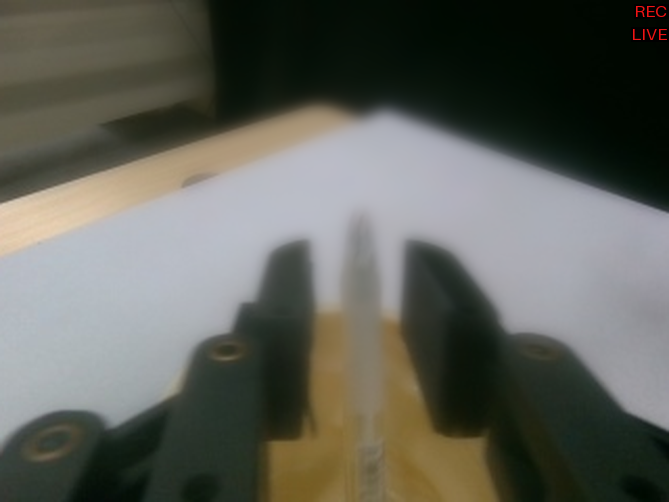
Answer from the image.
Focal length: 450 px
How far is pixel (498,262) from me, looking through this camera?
Approx. 0.327 m
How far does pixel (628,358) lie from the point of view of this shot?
Approx. 0.266 m
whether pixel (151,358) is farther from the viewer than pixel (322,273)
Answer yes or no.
No
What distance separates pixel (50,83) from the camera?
Approx. 1.219 m
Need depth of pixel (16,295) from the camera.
Approx. 0.247 m
